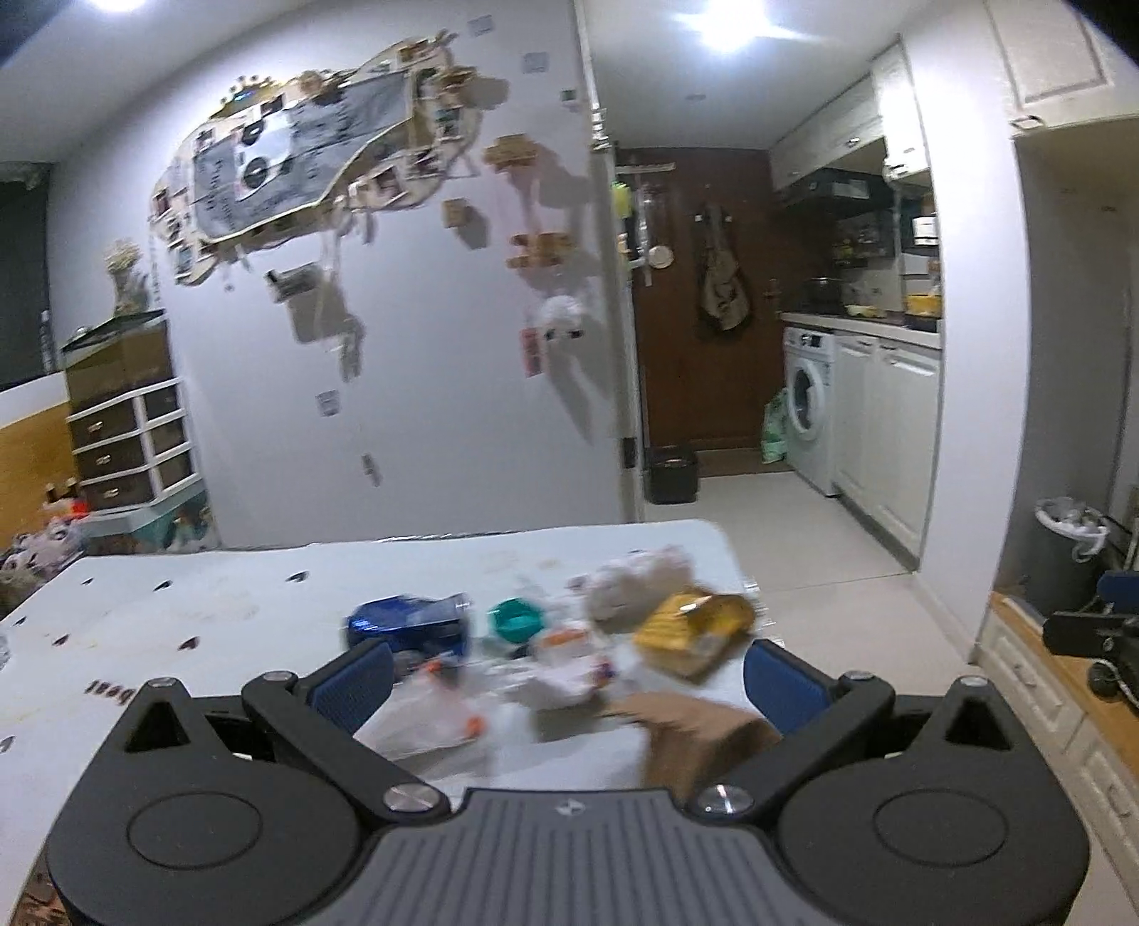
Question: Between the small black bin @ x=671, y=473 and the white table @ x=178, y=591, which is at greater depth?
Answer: the small black bin

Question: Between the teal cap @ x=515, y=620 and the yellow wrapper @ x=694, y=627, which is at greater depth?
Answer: the teal cap

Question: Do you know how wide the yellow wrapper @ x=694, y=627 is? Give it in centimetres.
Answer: 6.9 centimetres

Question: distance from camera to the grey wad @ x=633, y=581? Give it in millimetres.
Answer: 453 millimetres

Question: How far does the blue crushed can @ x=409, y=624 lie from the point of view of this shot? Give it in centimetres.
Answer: 39.7 centimetres

